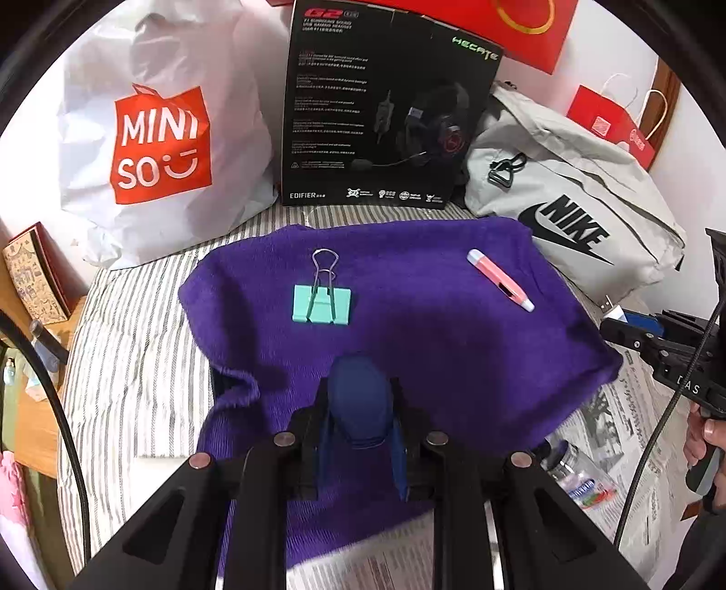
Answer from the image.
depth to pixel (454, 381) ... 0.196 m.
less depth (pixel (193, 211) vs pixel (152, 201)) ... Pixel (152, 201).
pixel (458, 163) range from camera ... 0.283 m.
3D distance between pixel (363, 304) and pixel (473, 350) ... 0.099 m.
pixel (473, 350) vs pixel (165, 352) nearer camera ... Pixel (165, 352).
pixel (363, 304) camera distance ... 0.224 m.
3D distance between pixel (458, 163) and pixel (152, 201) ... 0.321 m.
